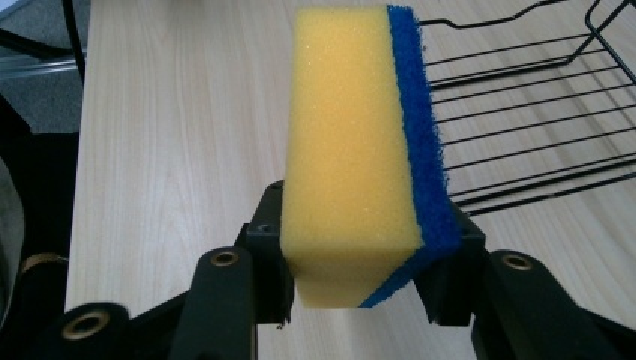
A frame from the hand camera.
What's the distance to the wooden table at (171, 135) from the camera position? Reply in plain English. In camera coordinates, the wooden table at (171, 135) has a depth of 26.4 cm.
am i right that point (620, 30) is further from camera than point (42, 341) yep
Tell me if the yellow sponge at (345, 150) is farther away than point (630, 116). nope
